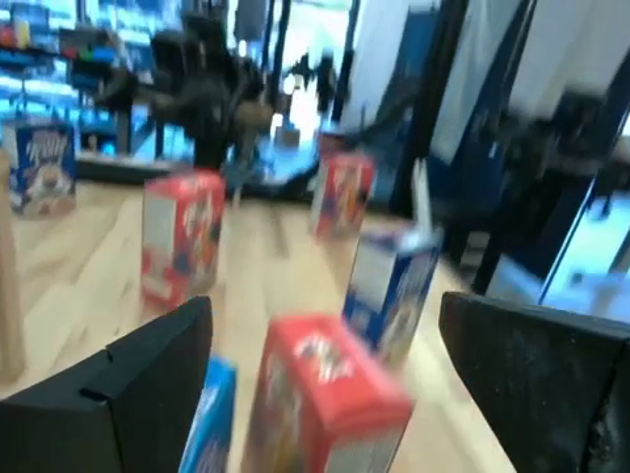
The gripper is lined up with the red cereal box at (332, 407) once it moves 0.9cm right and 7.0cm down.
Depth-wise, along the approach, the red cereal box at (332, 407) lies in front of the fingers by 4.5cm.
